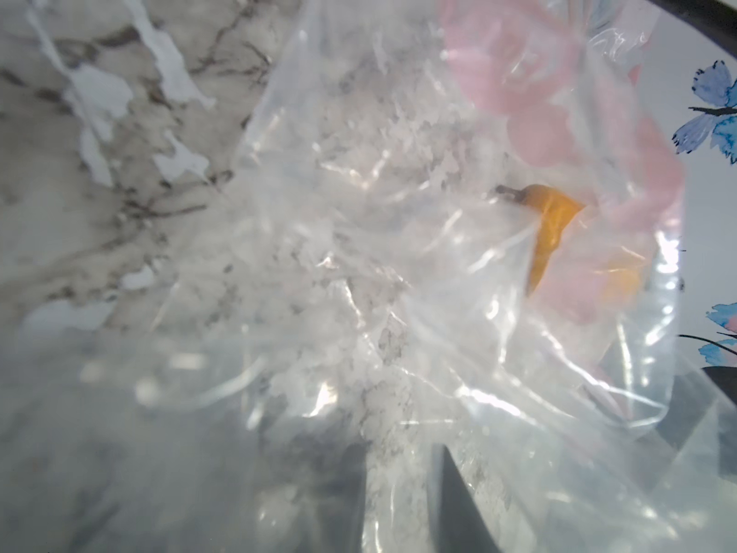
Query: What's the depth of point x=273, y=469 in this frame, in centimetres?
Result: around 8.1 cm
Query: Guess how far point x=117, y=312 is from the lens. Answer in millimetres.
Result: around 61 mm
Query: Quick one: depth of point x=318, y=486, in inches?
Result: around 3.6 in
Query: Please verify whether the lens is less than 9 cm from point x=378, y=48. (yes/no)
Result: no
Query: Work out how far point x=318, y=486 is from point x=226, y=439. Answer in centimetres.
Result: around 3.3 cm
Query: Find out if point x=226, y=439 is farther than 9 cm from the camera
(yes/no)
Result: no
